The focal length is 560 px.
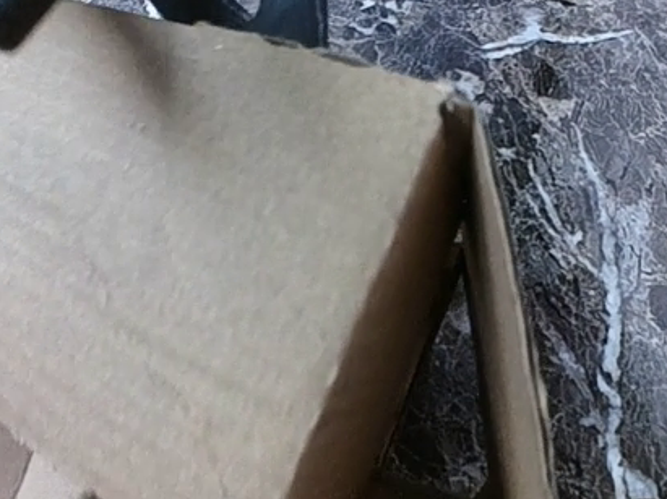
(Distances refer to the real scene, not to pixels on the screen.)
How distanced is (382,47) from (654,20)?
0.126 meters

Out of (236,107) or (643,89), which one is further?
(643,89)

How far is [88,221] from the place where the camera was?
7.1 centimetres

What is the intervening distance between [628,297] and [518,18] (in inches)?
5.06

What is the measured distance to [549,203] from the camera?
179mm

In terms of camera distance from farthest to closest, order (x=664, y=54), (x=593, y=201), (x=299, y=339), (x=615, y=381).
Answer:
(x=664, y=54) > (x=593, y=201) > (x=615, y=381) > (x=299, y=339)

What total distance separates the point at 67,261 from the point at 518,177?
15.5 cm

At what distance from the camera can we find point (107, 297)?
0.223 ft

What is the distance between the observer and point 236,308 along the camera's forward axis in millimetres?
65

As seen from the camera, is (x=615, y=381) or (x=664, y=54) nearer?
(x=615, y=381)

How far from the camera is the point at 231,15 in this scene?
9.6cm

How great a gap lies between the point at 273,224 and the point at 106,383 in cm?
2.9

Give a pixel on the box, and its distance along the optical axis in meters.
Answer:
(156, 263), 0.068 meters

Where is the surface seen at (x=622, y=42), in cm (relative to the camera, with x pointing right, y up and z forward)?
(12.2, 8.7, 20.3)

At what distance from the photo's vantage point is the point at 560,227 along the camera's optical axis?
17.5 centimetres

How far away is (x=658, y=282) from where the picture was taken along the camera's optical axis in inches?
6.34

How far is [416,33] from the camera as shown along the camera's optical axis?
218 mm

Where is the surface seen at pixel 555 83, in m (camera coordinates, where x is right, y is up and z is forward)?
(0.086, 0.065, 0.198)
